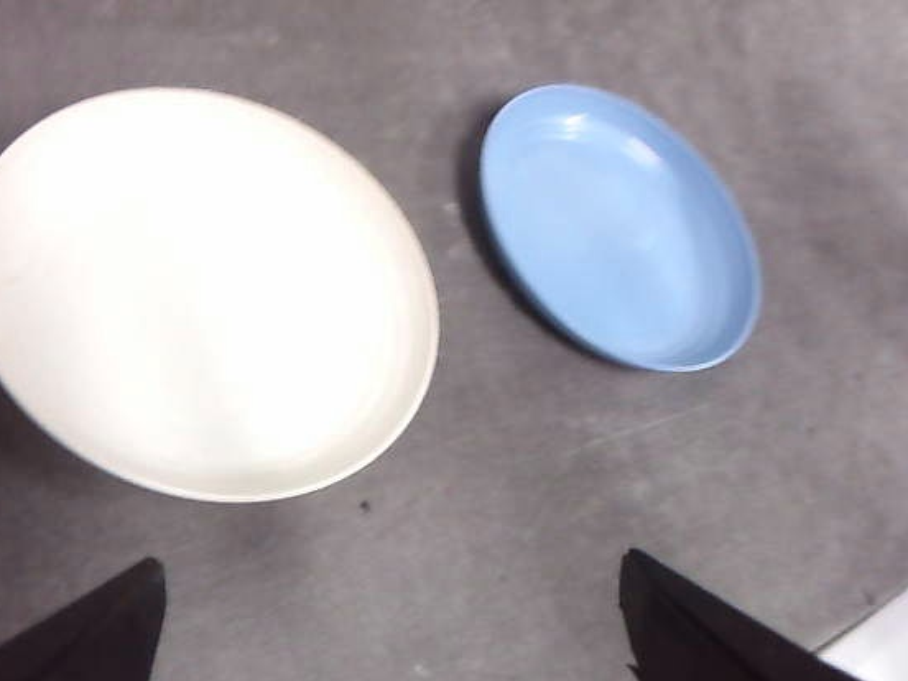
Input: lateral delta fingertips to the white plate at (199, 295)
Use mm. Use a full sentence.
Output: For the fingers to line up with the white plate at (199, 295), the hand should shift 91 mm left.
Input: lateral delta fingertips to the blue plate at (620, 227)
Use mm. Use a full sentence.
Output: For the fingers to line up with the blue plate at (620, 227), the hand should shift 142 mm right.
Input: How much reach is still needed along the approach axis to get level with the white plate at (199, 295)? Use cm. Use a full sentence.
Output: Along where the gripper points, the separation between its tips and the white plate at (199, 295) is 23.1 cm.
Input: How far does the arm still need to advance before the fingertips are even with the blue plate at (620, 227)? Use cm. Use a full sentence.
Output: Looking down the gripper's axis, the fingertips are behind the blue plate at (620, 227) by 37.9 cm.
